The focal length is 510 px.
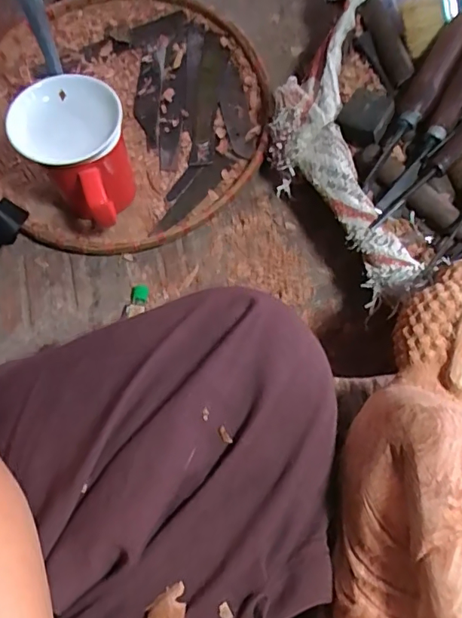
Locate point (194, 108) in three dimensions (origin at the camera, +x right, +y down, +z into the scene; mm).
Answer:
(-38, -209, 528)

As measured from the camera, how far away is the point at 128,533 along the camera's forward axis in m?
0.21

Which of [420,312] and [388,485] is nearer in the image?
[388,485]

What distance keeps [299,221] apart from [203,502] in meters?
0.32

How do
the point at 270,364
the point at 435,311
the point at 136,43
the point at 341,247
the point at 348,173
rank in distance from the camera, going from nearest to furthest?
the point at 270,364
the point at 435,311
the point at 348,173
the point at 341,247
the point at 136,43

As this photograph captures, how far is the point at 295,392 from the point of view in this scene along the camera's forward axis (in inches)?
9.27

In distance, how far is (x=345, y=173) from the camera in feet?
1.35

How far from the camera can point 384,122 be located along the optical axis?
41.7 cm

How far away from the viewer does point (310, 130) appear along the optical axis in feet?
1.44

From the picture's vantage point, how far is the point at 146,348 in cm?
24.5

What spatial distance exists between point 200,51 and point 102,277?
11.12 inches

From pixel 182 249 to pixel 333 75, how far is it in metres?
0.21

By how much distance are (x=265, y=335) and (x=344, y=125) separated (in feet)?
0.89

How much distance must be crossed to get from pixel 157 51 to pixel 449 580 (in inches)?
22.13

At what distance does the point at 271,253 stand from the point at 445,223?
0.15 m

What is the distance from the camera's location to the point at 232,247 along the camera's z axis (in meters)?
0.48

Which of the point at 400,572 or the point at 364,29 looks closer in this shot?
the point at 400,572

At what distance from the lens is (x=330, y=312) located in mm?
448

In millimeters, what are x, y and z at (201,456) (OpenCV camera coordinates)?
(-13, 64, 219)

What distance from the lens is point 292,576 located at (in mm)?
245

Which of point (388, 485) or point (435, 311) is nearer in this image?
point (388, 485)

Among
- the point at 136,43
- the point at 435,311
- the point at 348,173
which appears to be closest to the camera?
the point at 435,311

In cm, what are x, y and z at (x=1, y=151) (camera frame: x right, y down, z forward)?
(-24.0, -16.5, 53.0)
